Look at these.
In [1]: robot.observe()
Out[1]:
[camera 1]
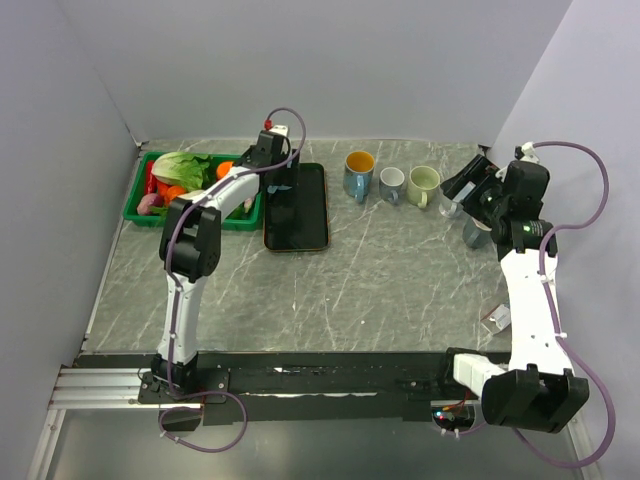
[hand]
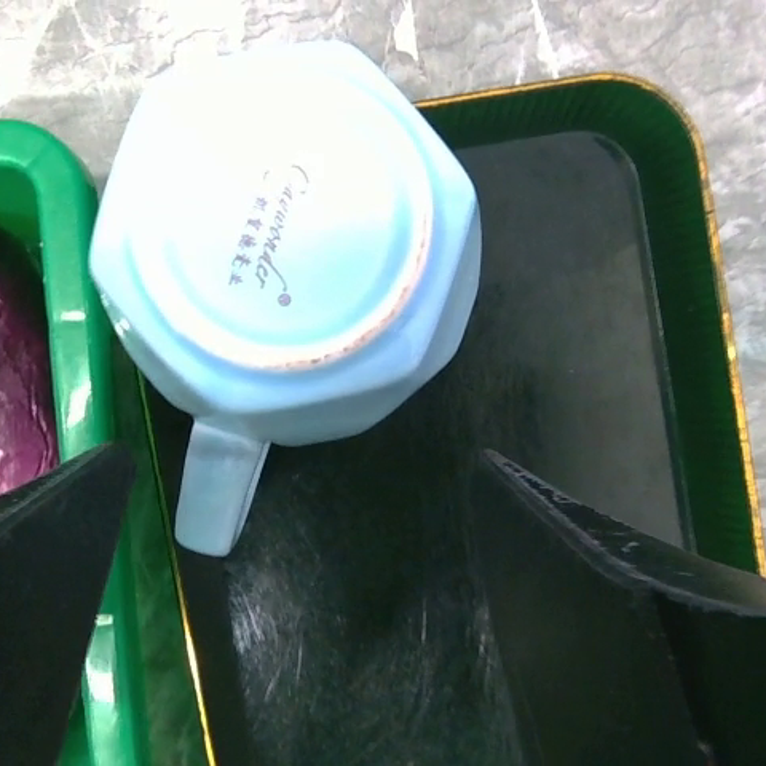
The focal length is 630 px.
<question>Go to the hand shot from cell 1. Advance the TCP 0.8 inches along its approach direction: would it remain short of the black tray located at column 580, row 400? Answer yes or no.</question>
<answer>Yes</answer>
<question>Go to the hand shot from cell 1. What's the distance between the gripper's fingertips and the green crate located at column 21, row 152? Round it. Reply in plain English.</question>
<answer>The Euclidean distance from the gripper fingertips to the green crate located at column 21, row 152 is 4 inches.</answer>
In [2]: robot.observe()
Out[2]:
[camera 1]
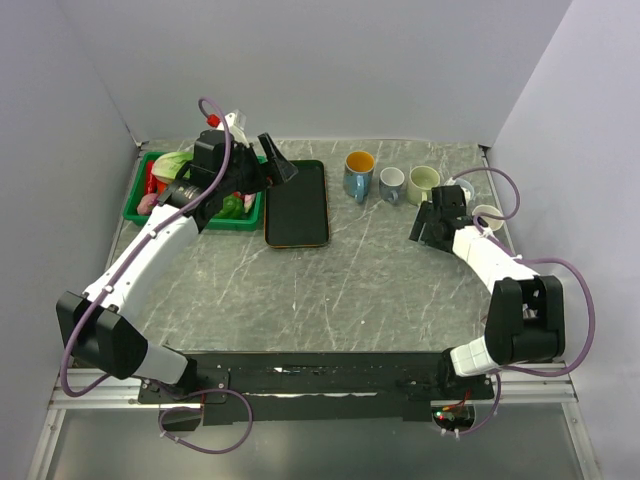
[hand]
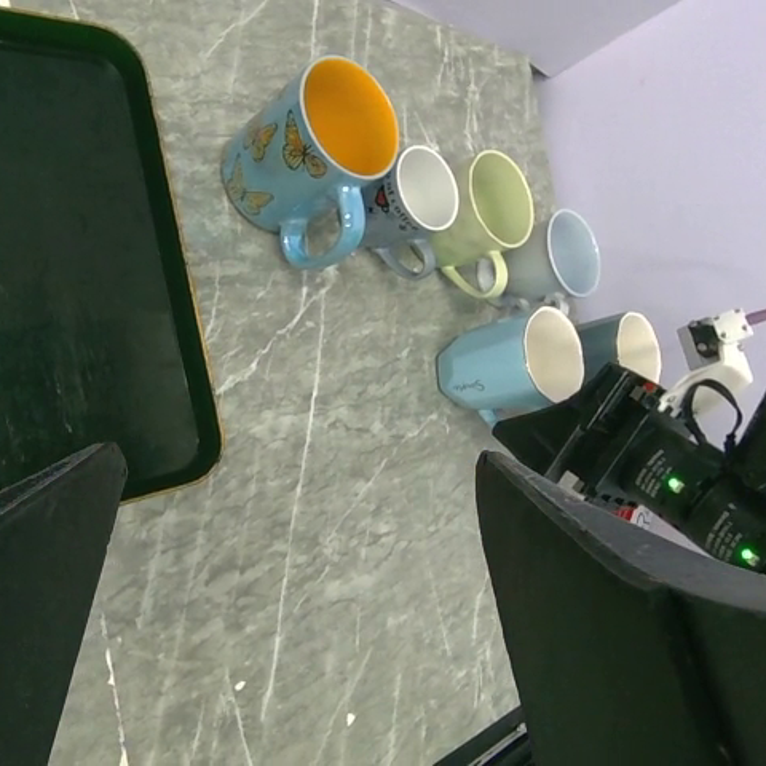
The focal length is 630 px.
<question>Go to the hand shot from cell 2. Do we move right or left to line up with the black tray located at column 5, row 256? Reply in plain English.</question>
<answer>With the gripper as reference, the black tray located at column 5, row 256 sits to the left.</answer>
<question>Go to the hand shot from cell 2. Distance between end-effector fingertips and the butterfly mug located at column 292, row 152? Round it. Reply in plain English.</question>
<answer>The separation between the fingertips and the butterfly mug located at column 292, row 152 measures 12 inches.</answer>
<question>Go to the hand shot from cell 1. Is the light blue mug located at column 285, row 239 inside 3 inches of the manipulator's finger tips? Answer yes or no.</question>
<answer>Yes</answer>
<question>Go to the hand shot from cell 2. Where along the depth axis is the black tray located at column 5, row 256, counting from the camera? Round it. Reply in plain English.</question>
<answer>The black tray located at column 5, row 256 is at a depth of 15 inches.</answer>
